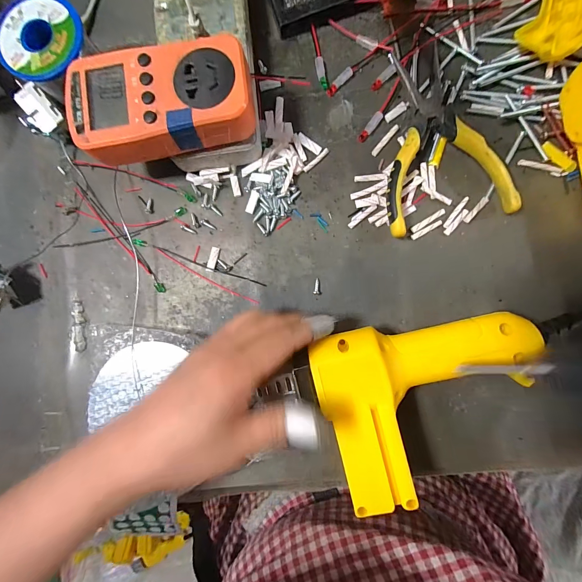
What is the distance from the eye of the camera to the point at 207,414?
15.7 cm

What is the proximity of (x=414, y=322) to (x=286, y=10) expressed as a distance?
285mm

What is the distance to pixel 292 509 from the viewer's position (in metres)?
0.30

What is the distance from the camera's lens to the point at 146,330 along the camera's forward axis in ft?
0.81

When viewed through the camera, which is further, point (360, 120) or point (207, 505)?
point (207, 505)

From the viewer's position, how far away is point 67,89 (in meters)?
0.21

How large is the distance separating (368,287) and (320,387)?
9.5 cm

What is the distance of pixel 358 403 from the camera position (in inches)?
7.93

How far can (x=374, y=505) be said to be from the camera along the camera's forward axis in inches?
7.86

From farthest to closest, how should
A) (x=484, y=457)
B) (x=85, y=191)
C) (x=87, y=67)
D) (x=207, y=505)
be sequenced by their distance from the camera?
(x=207, y=505), (x=85, y=191), (x=484, y=457), (x=87, y=67)

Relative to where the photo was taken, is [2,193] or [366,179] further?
[2,193]

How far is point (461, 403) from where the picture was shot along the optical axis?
0.24 meters

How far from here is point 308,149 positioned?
0.26 m

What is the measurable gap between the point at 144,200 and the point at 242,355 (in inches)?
7.24

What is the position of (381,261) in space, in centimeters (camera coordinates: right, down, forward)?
(7.5, -2.5, 25.3)

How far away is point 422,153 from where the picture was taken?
0.835 ft

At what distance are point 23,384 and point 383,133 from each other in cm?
38.7

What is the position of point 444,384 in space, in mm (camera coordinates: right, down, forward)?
(123, 75, 245)

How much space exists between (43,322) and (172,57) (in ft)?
0.81

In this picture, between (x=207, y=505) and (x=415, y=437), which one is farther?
(x=207, y=505)

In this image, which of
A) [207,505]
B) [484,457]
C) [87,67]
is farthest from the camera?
[207,505]

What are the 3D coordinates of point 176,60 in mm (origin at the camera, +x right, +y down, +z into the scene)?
(-78, -156, 206)

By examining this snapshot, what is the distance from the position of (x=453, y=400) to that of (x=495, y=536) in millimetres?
191
